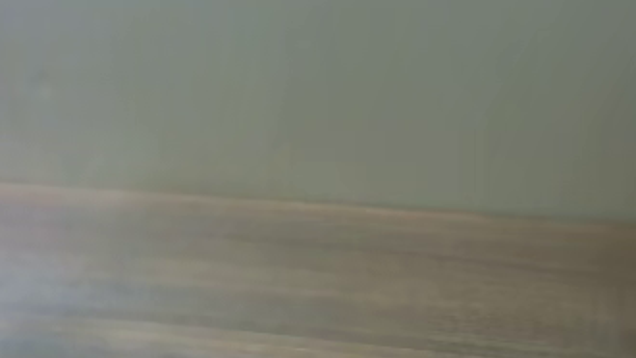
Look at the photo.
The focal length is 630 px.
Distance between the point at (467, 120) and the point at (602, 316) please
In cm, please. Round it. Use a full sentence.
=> The segment joining the point at (467, 120) and the point at (602, 316) has a length of 24 cm.
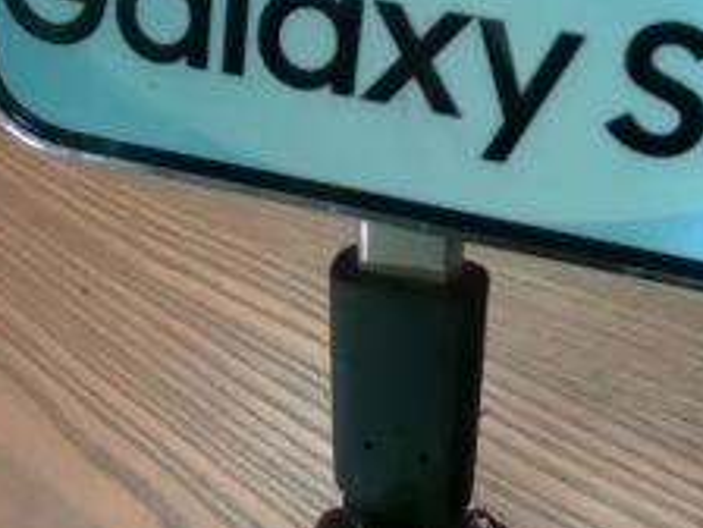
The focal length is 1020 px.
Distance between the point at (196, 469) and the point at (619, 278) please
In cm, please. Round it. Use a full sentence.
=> The segment joining the point at (196, 469) and the point at (619, 278) has a length of 20 cm.
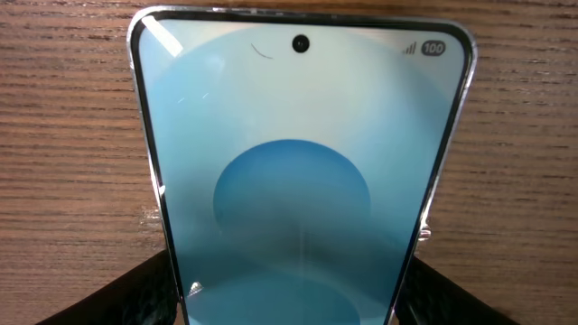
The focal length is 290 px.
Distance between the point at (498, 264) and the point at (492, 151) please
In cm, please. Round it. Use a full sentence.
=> The segment joining the point at (498, 264) and the point at (492, 151) has a length of 5 cm.
